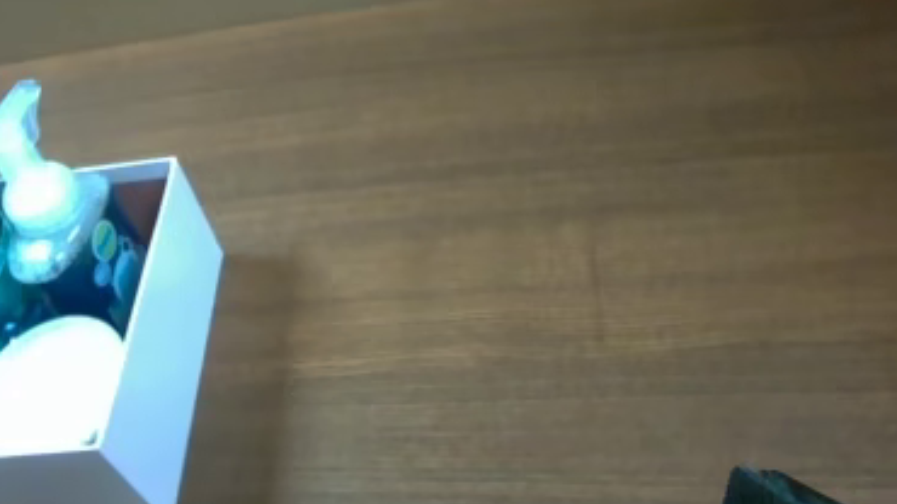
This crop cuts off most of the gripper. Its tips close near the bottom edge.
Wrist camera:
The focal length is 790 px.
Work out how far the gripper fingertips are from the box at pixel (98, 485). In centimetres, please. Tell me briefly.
The box is located 32.5cm from the end effector's fingertips.
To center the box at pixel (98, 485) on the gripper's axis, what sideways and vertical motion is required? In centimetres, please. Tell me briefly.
You'd move 12.9cm left and 20.5cm down.
